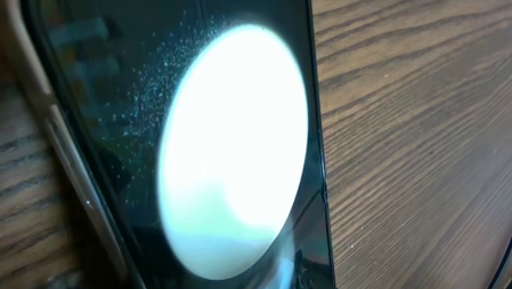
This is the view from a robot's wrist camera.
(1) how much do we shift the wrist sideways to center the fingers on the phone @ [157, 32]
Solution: left by 1.3 centimetres
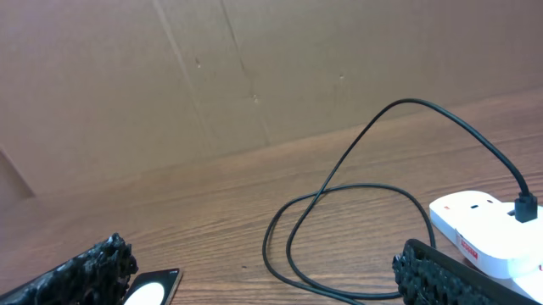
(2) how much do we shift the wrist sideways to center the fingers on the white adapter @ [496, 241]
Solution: right by 17.9 centimetres
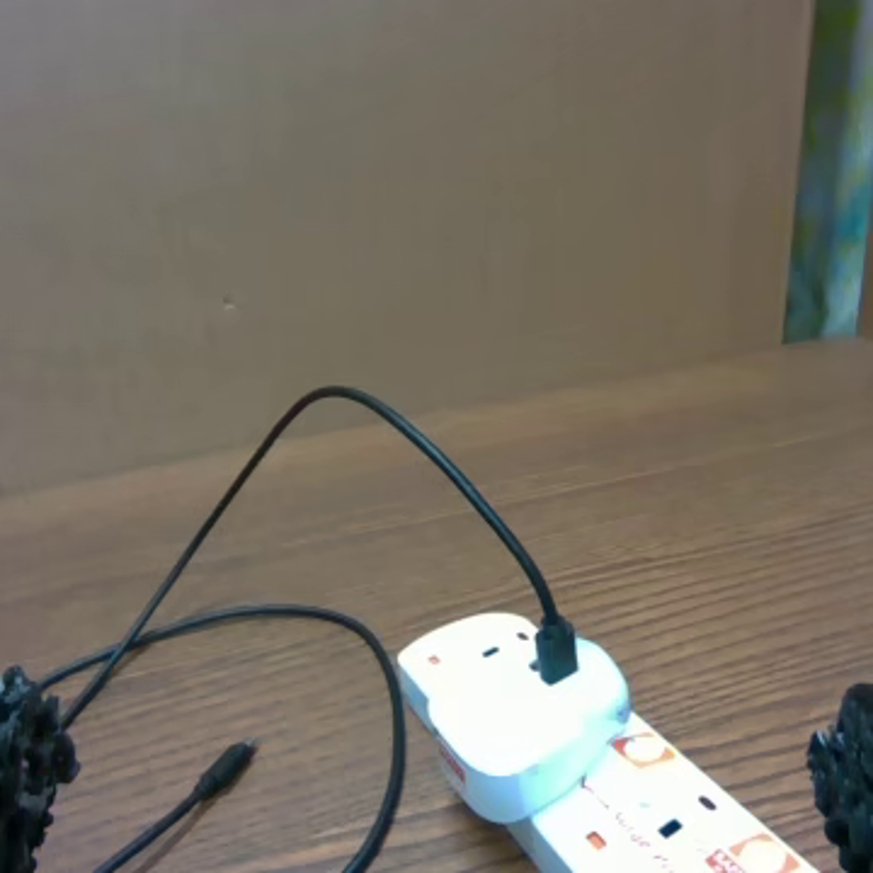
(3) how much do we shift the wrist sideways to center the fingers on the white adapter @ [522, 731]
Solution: right by 2.2 centimetres
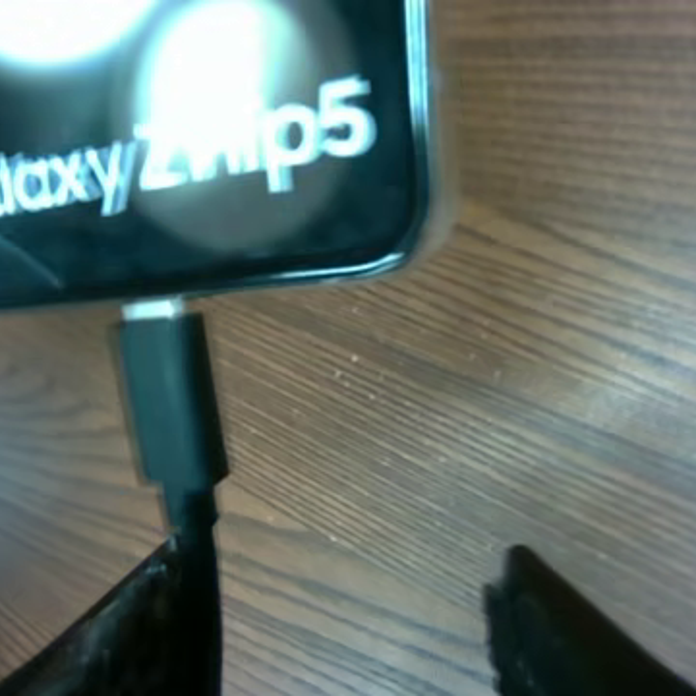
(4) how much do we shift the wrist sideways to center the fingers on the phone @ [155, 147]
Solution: left by 2.1 centimetres
